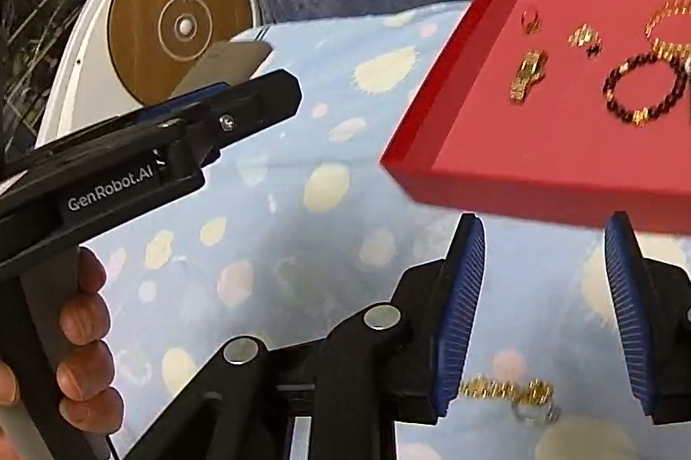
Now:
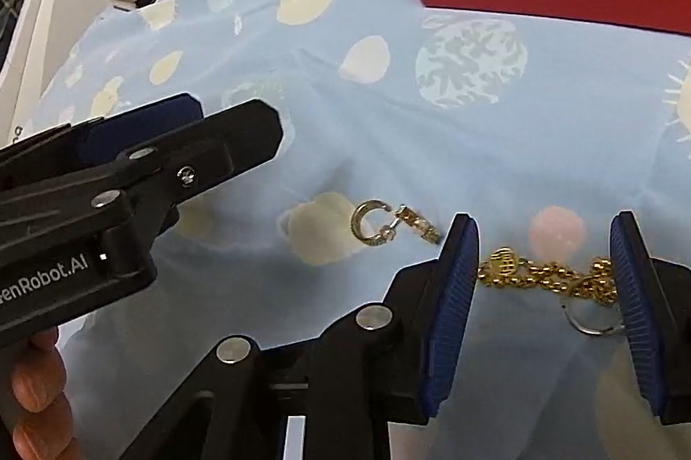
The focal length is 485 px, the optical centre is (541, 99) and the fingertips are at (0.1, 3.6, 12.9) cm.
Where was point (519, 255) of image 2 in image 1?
[487, 378]
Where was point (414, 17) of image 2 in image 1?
[408, 213]
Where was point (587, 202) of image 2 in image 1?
[526, 347]
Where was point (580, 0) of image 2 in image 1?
[517, 210]
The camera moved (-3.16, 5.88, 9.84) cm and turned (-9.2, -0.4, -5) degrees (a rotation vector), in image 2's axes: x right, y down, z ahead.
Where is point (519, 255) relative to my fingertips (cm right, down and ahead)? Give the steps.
In image 1: (487, 378)
Lens distortion: too large to triangulate
Depth by eye ≈ 15.0 cm
Right of the camera ≈ -0.7 cm
Down from the camera ≈ 5.0 cm
From the fingertips = (right, down, depth) - fingertips = (-0.7, 5.0, 15.0) - (0.1, 3.6, 12.9) = (-0.8, 1.4, 2.1) cm
Would closing now pinch that exact spot? no
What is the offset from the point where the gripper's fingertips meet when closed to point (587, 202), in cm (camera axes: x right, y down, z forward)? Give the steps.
In image 1: (526, 347)
Lens distortion: too large to triangulate
Depth by eye ≈ 15.6 cm
Right of the camera = (x - centre x) · depth / focal length = (587 - 541) · 15.6 / 485 = 1.5 cm
Down from the camera = (y - centre y) · depth / focal length = (202 - 99) · 15.6 / 485 = 3.3 cm
From the fingertips = (right, down, depth) - fingertips = (1.5, 3.3, 15.6) - (0.1, 3.6, 12.9) = (1.4, -0.3, 2.7) cm
Would closing now pinch that exact spot? no
